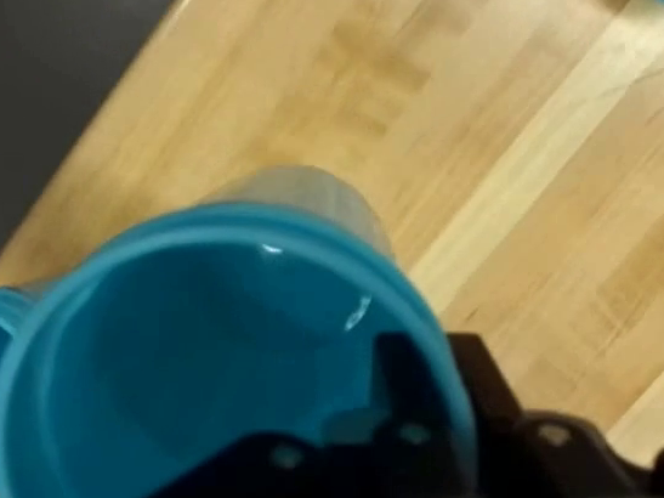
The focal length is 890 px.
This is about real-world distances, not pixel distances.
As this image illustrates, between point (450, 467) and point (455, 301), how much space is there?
1.126 feet

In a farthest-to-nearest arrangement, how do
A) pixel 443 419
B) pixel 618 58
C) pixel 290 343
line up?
1. pixel 618 58
2. pixel 290 343
3. pixel 443 419

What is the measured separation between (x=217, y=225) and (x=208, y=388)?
0.096 metres

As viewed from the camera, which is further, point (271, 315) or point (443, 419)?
point (271, 315)

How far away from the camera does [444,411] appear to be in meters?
0.137

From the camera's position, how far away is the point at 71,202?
1.529ft

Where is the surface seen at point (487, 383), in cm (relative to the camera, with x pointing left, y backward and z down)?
(-2.5, -14.7, 2.2)

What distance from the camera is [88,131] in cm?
46.3

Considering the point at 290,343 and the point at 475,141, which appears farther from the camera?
the point at 475,141

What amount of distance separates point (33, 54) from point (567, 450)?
1.499 m

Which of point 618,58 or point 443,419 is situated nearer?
point 443,419

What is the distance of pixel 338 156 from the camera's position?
1.491ft

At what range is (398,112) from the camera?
0.450 m

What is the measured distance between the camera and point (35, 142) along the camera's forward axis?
1491mm

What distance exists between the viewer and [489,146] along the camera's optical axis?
1.475 ft

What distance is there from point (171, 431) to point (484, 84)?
0.293 meters

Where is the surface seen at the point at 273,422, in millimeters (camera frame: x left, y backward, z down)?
(15, -226, 44)

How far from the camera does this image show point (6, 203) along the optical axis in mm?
1503

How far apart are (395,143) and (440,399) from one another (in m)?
0.322

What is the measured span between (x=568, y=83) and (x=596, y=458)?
347 millimetres

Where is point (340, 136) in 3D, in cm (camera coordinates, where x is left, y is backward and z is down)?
(-0.4, -45.4, -5.6)

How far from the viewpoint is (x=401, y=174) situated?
0.454 meters

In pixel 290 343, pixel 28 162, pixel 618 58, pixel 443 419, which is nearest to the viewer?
pixel 443 419
